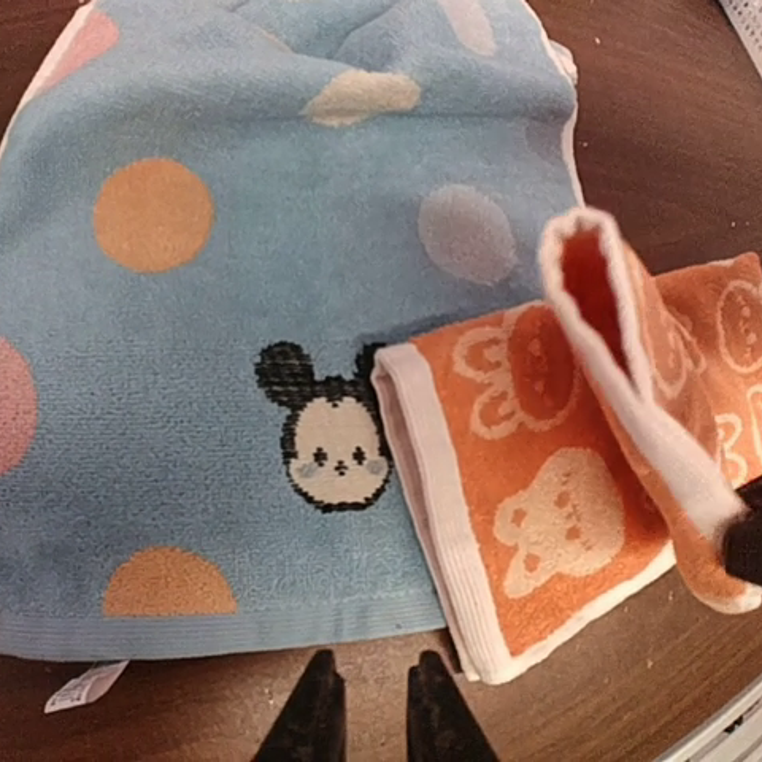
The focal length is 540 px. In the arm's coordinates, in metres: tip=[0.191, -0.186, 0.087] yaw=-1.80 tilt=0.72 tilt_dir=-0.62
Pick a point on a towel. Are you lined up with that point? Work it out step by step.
Towel: pixel (573, 432)
Spot straight below the gripper: (302, 610)
Offset right in the image ≈ 0.097 m
Offset up in the image ≈ 0.062 m
Image right, in the arm's axes = (cos(yaw), sin(yaw)) = (cos(-1.80), sin(-1.80)) = (-0.227, -0.974)
Image up, in the arm's axes = (-sin(yaw), cos(yaw)) = (0.974, -0.227)
Move = offset right × image right + offset up × image up = 0.097 × (-0.227, -0.974) + 0.062 × (0.974, -0.227) = (0.038, -0.109) m
Target = tip + move = (0.191, -0.186) + (0.038, -0.109) = (0.229, -0.295) m
Length of the move = √(0.038² + (-0.109)²) = 0.115 m
Lined up (within 0.02 m)? 0.115 ≥ 0.02, so no
